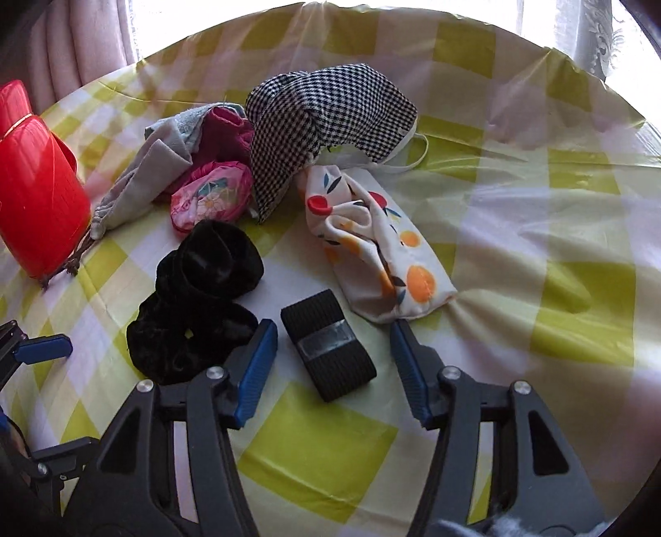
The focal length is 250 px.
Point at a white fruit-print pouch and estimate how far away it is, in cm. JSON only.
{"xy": [372, 244], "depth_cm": 12.4}
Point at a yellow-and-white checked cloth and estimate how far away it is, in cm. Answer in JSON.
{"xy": [517, 231], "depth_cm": 11.9}
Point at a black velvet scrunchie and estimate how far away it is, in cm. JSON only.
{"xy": [198, 302], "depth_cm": 10.5}
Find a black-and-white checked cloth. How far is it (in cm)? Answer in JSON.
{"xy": [326, 120], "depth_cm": 12.9}
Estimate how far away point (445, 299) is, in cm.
12.5
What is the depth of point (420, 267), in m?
0.125
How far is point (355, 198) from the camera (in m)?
0.139
